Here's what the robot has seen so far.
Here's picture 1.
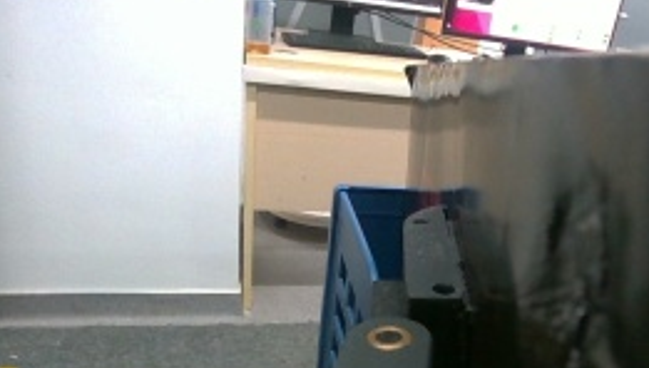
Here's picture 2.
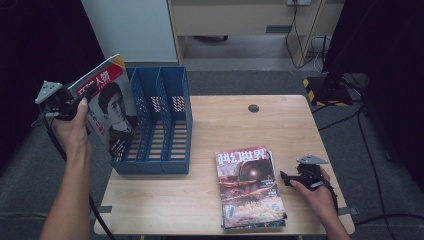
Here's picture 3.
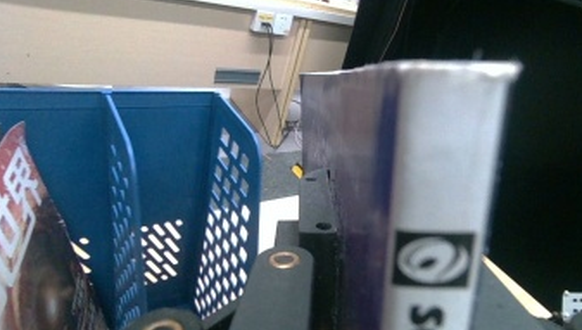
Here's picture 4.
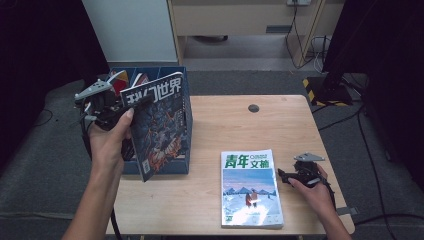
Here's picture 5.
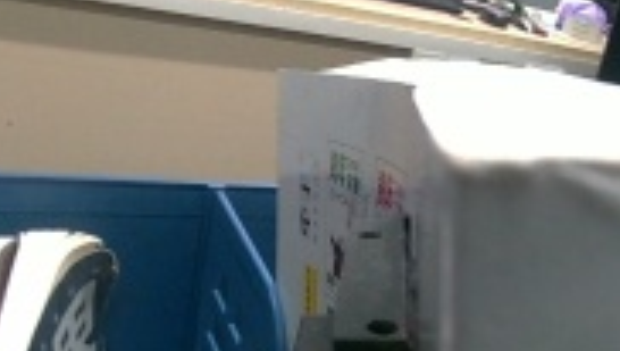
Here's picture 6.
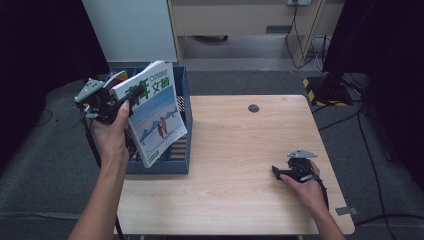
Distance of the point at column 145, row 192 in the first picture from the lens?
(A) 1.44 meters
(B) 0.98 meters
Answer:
(A) 1.44 meters
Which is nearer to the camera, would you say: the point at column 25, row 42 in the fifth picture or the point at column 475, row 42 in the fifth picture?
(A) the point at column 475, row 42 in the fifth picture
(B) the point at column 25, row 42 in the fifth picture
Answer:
(B) the point at column 25, row 42 in the fifth picture
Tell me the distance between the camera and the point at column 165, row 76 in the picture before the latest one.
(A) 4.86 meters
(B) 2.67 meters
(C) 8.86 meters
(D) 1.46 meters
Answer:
(D) 1.46 meters
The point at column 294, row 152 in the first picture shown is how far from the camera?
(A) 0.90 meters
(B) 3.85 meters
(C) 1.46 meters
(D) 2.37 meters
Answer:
(C) 1.46 meters
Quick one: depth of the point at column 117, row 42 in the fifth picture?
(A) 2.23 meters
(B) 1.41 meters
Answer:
(B) 1.41 meters
